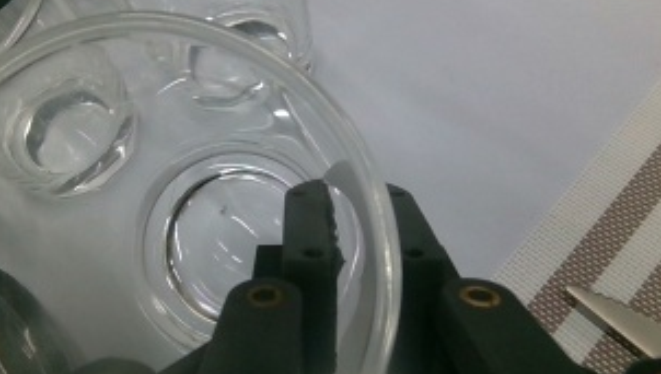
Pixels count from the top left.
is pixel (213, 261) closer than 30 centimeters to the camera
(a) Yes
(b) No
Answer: a
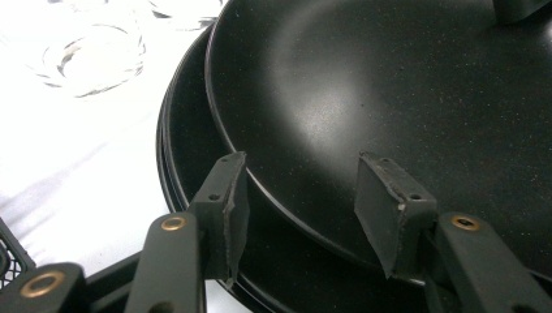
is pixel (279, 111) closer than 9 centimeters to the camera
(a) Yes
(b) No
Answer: b
